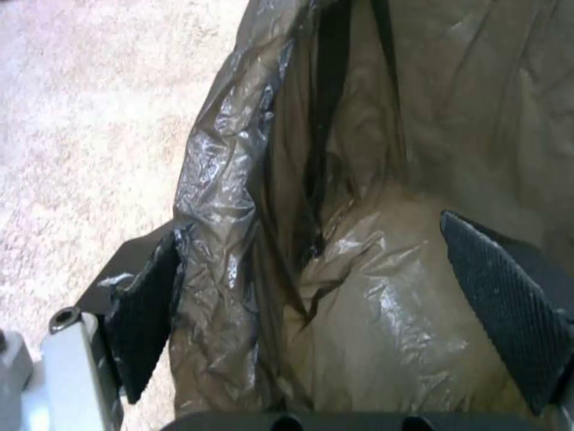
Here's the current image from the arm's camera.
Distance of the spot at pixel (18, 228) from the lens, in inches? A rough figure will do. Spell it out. thirteen inches
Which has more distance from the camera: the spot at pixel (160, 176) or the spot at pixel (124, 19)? the spot at pixel (124, 19)
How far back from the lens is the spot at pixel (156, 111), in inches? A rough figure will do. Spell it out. fifteen inches
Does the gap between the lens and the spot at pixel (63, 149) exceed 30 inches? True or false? false
